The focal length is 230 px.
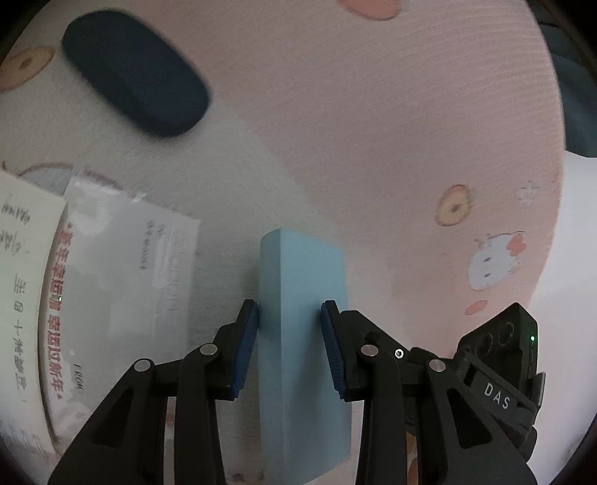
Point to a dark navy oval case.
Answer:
(134,78)

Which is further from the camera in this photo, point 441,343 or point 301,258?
point 441,343

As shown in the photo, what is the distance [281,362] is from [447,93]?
0.918 feet

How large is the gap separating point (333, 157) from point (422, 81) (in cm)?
13.2

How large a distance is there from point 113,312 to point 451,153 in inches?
12.89

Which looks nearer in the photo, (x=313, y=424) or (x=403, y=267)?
(x=313, y=424)

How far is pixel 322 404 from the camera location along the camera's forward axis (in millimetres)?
101

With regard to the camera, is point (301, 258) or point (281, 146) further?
point (281, 146)

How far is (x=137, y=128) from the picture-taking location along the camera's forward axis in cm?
10.7

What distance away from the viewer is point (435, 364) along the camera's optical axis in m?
0.06

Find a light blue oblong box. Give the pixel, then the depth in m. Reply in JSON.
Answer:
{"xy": [299, 269], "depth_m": 0.124}

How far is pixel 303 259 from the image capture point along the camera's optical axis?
129mm

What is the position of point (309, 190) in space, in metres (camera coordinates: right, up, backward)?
(0.016, 0.062, -0.237)

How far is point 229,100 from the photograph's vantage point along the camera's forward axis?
17.6 cm

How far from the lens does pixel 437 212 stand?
0.26 metres

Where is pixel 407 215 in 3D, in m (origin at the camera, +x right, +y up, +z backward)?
(0.142, 0.042, -0.261)

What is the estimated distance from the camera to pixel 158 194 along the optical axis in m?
0.12

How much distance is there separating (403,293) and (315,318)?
0.30 meters

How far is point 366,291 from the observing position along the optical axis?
305 mm

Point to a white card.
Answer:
(22, 261)
